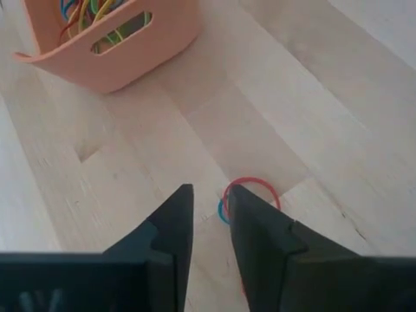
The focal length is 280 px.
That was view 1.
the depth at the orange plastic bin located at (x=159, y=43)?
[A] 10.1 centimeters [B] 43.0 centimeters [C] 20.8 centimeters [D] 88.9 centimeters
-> [C]
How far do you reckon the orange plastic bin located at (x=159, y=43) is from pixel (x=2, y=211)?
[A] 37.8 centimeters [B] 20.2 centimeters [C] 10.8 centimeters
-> [B]
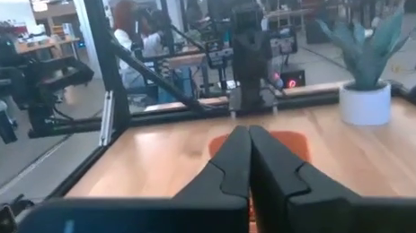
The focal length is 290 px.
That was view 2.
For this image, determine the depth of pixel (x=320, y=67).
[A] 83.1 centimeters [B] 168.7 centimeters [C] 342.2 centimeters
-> [C]
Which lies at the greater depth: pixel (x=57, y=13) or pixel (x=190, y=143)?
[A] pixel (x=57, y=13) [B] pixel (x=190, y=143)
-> [A]
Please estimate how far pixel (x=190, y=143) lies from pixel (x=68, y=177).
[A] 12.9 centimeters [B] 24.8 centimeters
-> [B]
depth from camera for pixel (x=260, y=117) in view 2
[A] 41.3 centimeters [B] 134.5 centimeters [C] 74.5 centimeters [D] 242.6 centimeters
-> [C]
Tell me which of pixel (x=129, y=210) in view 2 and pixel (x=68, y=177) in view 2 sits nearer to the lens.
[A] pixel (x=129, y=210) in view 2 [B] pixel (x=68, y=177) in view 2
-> [A]
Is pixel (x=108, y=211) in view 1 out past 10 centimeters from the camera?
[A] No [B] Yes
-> [B]
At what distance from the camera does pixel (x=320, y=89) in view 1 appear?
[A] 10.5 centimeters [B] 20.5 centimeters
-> [B]
